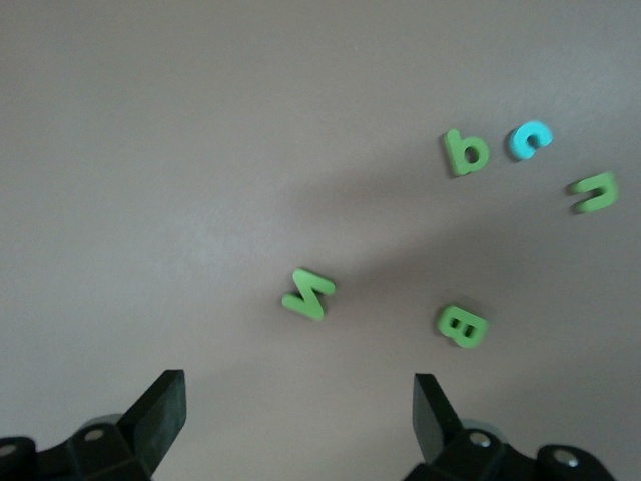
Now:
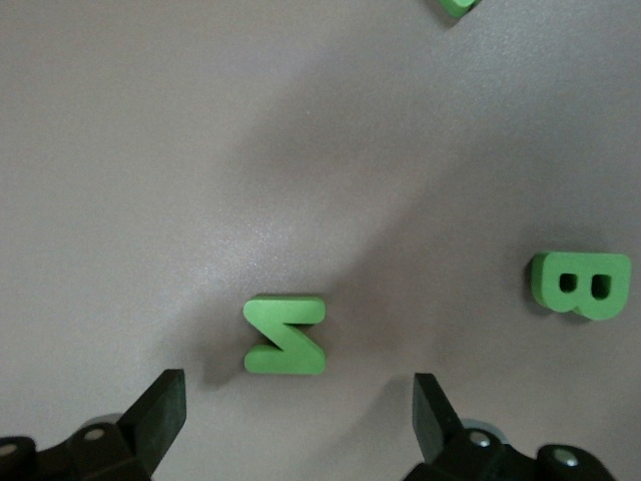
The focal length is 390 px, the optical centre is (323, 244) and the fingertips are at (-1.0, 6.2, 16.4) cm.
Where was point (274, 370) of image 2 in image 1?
[296, 309]
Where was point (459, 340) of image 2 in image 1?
[392, 331]
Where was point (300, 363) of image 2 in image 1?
[310, 311]
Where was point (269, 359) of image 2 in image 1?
[295, 302]
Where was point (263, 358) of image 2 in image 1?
[292, 301]
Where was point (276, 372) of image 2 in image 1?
[297, 310]
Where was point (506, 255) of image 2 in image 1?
[432, 298]
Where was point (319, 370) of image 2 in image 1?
[319, 318]
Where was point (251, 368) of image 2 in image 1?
[285, 303]
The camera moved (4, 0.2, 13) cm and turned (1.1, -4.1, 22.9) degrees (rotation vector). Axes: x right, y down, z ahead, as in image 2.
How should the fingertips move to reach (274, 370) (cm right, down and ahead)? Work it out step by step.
Match in image 1: (296, 309)
Lens distortion: small
With the camera's turn undone = (296, 309) rotated by (-1.1, 4.1, -22.9) degrees = (352, 316)
Disparity in x = 352 - 274 = 78 px
Pixels from centre = 352 - 323 = 29 px
Depth = (focal length × move right - pixels from centre × move ahead) / disparity = (390 × 4 - 29 × 13) / 78 = (1560 - 377) / 78 = 1183 / 78 = 15.2 cm
Right of the camera = (x - centre x) × depth / focal length = (274 - 323) × 15.2 / 390 = -1.9 cm
Down from the camera = (y - centre y) × depth / focal length = (370 - 244) × 15.2 / 390 = 4.9 cm
Offset = (right, down, depth) - fingertips = (-1.9, 4.9, 15.2) - (-1.0, 6.2, 16.4) = (-0.9, -1.3, -1.2) cm
Would closing now pinch that exact spot? maybe
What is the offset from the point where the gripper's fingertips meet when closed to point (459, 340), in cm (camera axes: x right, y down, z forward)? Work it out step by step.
Match in image 1: (392, 331)
Lens distortion: small
With the camera's turn undone = (392, 331) rotated by (-1.1, 4.1, -22.9) degrees = (452, 300)
Disparity in y = 300 - 340 = -40 px
Pixels from centre = 300 - 244 = 56 px
Depth = (focal length × move down - pixels from centre × move ahead) / disparity = (390 × 0.2 - 56 × 13) / (-40) = (78 - 728) / (-40) = -650 / (-40) = 16.2 cm
Right of the camera = (x - centre x) × depth / focal length = (459 - 323) × 16.2 / 390 = 5.6 cm
Down from the camera = (y - centre y) × depth / focal length = (340 - 244) × 16.2 / 390 = 4.0 cm
Offset = (right, down, depth) - fingertips = (5.6, 4.0, 16.2) - (-1.0, 6.2, 16.4) = (6.6, -2.2, -0.2) cm
Would closing now pinch that exact spot? no
